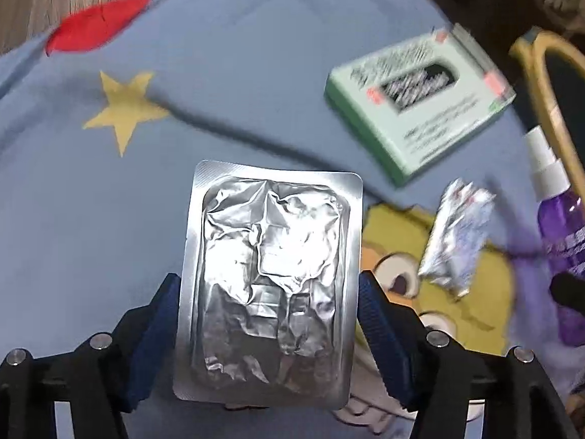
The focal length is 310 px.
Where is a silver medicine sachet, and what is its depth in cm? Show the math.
Position in the image: (269, 290)
Edge pixels: (182, 279), (357, 294)
Size in pixels = sqrt((357 - 182)^2 + (294 - 279)^2) = 176 px
Physical size: about 6.3 cm
Distance = focal length * physical size / size in pixels = 310 * 6.3 / 176 = 11.1 cm
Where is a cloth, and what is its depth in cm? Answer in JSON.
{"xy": [80, 152], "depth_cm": 15.6}
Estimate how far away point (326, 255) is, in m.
0.111
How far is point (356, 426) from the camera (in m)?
0.125
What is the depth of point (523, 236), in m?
0.156
